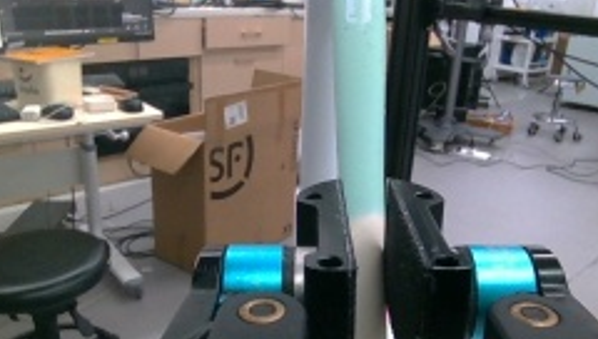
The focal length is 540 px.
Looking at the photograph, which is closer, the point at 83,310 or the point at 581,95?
the point at 83,310

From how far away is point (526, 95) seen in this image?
5594 millimetres

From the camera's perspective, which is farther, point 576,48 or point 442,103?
point 576,48

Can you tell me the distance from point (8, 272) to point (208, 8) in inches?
88.65

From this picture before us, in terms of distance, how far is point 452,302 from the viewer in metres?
0.077

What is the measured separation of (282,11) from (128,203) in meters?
1.477

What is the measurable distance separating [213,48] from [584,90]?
3941mm

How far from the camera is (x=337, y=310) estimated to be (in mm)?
78

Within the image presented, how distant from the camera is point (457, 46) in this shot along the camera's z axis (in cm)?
449.1

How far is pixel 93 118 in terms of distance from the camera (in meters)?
1.590

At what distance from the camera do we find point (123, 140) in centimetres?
283.6

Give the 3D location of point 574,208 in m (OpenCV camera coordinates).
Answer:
(1.525, 0.214, 2.944)

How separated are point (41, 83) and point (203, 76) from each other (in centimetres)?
152.4

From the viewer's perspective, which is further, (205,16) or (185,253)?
(205,16)

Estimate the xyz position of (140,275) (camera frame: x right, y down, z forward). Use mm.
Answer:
(-554, 373, 1891)

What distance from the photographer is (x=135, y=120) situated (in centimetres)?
163.8

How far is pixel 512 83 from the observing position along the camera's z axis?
19.385 ft

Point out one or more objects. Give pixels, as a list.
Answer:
- green handle (357,66)
